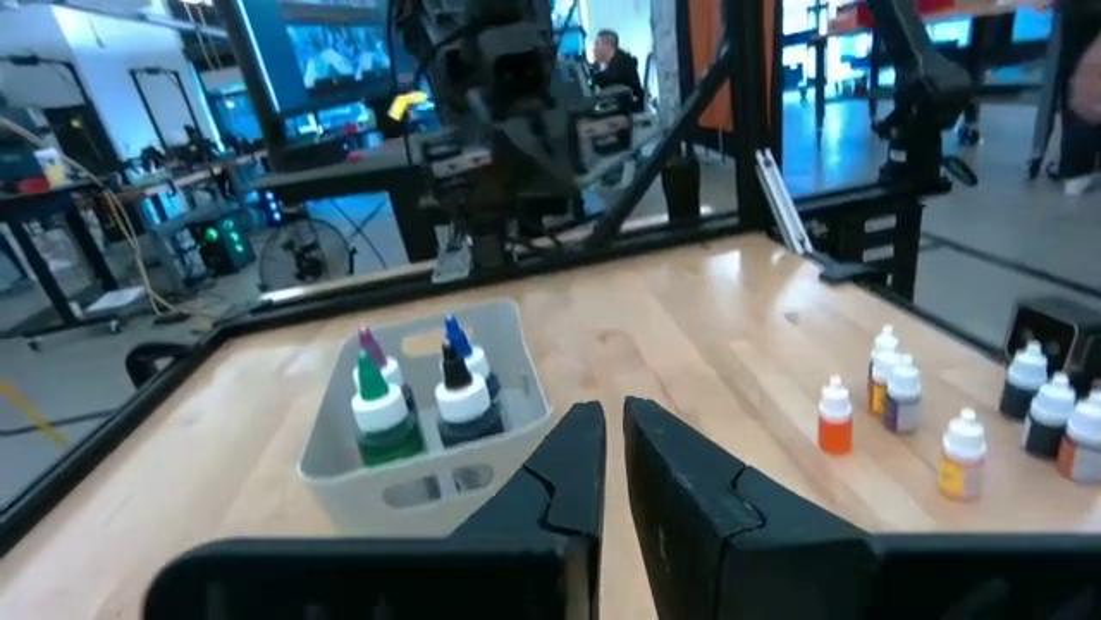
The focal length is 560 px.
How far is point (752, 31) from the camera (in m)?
0.67
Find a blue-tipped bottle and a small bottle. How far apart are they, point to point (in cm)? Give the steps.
Blue-tipped bottle: pixel (465, 347), depth ≈ 32.4 cm
Small bottle: pixel (965, 438), depth ≈ 28.5 cm
Difference in the image plane ≈ 26.8 cm
Depth difference = 32.4 - 28.5 = 3.9 cm
Total distance = √(difference in the image plane² + depth difference²) = √(26.8² + 3.9²) = 27.1 cm
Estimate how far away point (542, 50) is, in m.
0.44
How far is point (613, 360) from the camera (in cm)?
50.0
